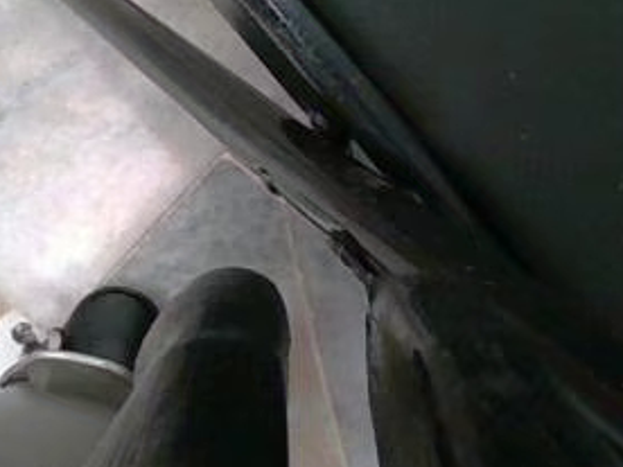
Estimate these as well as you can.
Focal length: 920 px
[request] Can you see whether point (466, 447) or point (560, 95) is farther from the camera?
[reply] point (560, 95)
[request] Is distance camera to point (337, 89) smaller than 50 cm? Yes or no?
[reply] Yes.
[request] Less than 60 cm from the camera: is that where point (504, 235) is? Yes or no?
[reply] Yes.
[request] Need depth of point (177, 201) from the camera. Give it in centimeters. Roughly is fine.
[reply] 64
